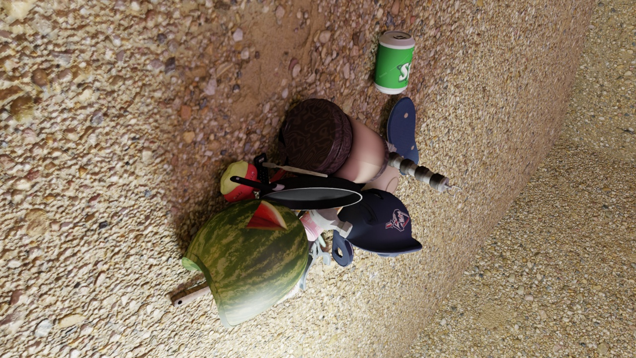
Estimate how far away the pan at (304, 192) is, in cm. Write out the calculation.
Opposite edges: (234, 182), (354, 183)
Actual size parallel to the image plane: about 25.0 cm
Size in pixels = sqrt((354 - 234)^2 + (183 - 182)^2) = 120 px
Focal length: about 460 px
Depth = focal length * actual size / size in pixels = 460 * 25.0 / 120 = 95.8 cm
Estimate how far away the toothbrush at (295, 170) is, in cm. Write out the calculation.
Opposite edges: (262, 163), (327, 176)
Actual size parallel to the image plane: about 13.6 cm
Size in pixels = sqrt((327 - 262)^2 + (176 - 163)^2) = 66 px
Depth = focal length * actual size / size in pixels = 460 * 13.6 / 66 = 94.8 cm
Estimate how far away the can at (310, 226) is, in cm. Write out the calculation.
Opposite edges: (301, 216), (318, 238)
Actual size parallel to the image plane: about 7.1 cm
Size in pixels = sqrt((318 - 301)^2 + (238 - 216)^2) = 28 px
Depth = focal length * actual size / size in pixels = 460 * 7.1 / 28 = 116.6 cm
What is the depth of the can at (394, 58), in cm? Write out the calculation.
Opposite edges: (398, 31), (388, 94)
Actual size parallel to the image plane: about 16.1 cm
Size in pixels = sqrt((398 - 388)^2 + (94 - 31)^2) = 64 px
Depth = focal length * actual size / size in pixels = 460 * 16.1 / 64 = 115.7 cm
